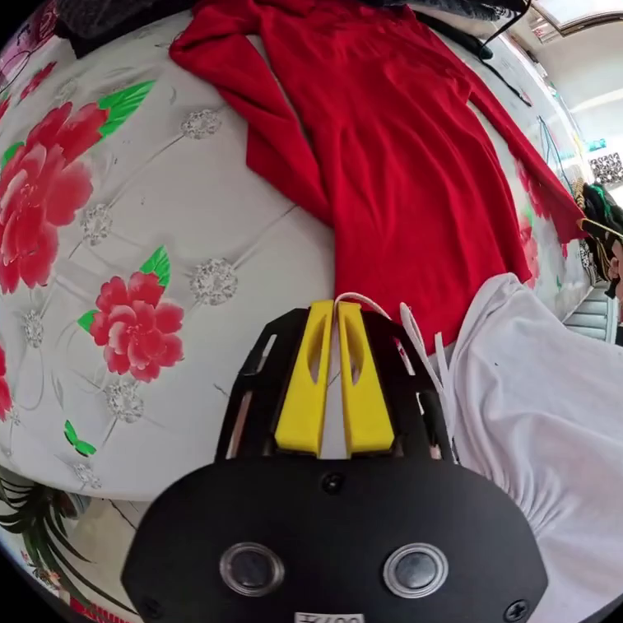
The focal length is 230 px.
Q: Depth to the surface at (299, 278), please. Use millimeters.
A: 180 millimeters
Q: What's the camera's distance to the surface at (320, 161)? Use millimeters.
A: 171 millimeters
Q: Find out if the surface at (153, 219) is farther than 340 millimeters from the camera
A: nope
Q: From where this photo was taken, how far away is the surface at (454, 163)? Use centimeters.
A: 20.0 centimeters
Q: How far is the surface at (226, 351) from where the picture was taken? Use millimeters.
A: 167 millimeters
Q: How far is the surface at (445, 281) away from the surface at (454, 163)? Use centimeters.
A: 14.2 centimeters
